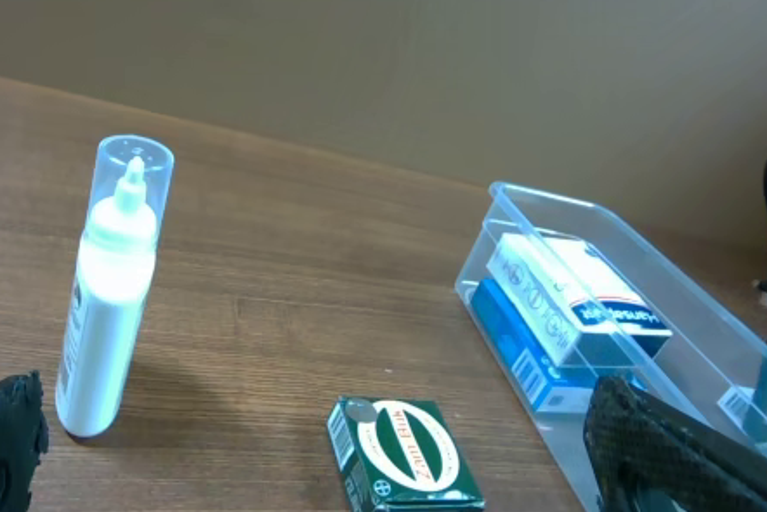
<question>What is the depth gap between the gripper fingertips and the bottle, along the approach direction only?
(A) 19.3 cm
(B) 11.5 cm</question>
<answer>B</answer>
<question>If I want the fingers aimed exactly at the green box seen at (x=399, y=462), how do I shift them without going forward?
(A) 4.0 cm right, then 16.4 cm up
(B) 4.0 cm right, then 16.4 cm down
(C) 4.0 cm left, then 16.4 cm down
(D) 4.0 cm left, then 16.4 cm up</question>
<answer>B</answer>
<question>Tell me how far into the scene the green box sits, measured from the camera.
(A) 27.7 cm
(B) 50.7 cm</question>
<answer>A</answer>
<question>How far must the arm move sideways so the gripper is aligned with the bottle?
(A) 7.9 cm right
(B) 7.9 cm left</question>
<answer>B</answer>
